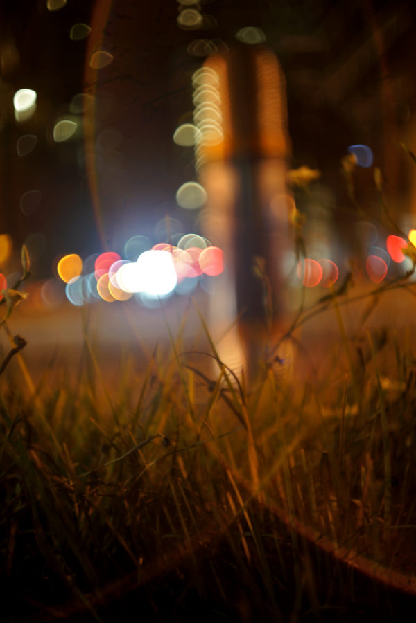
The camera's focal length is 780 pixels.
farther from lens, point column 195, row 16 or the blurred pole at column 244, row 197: The blurred pole at column 244, row 197.
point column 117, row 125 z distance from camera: 189 cm.
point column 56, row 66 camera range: 197 cm.
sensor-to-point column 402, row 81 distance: 200 cm.
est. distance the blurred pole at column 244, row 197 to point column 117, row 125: 47 cm.
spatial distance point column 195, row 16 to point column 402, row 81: 56 cm.
